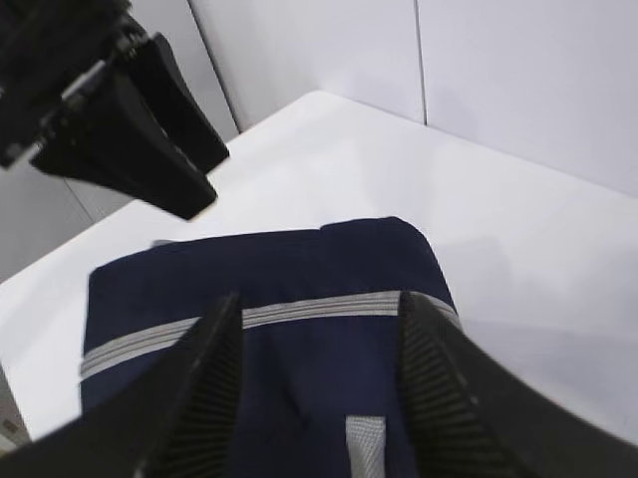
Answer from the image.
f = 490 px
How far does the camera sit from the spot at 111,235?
About 28 in.

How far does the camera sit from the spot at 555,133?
About 22 in.

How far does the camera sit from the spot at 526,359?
About 17 in.

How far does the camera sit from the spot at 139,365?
About 10 in.

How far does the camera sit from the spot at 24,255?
About 44 in.

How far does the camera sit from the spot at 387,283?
About 11 in.

